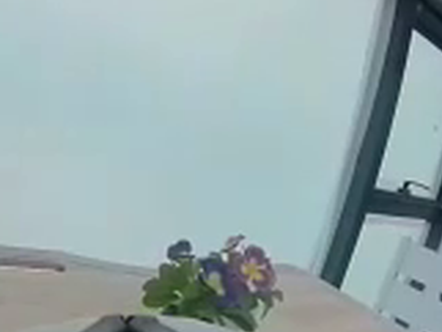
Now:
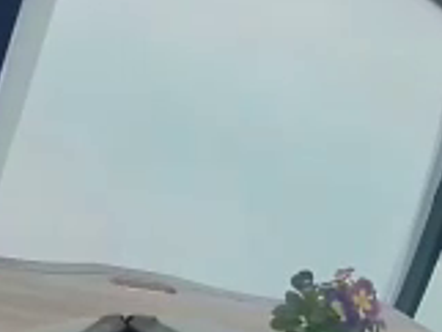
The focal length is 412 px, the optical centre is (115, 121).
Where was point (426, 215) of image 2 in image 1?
[350, 179]
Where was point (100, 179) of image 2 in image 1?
out of view
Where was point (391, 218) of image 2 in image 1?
[311, 183]
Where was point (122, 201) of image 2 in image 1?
[23, 178]
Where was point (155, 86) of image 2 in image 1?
[50, 56]
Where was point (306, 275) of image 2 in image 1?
[183, 246]
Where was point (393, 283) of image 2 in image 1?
[320, 250]
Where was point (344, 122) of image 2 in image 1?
[257, 87]
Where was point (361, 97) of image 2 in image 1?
[273, 62]
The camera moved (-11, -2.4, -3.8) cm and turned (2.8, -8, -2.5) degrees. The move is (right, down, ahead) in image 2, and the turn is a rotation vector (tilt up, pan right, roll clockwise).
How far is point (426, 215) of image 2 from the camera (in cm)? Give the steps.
Match in image 1: (350, 179)
Lens distortion: too large to triangulate
Depth by eye ~ 133.9 cm
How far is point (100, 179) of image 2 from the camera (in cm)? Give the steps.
Match in image 1: out of view, so can't triangulate
Depth by eye ~ 102.5 cm
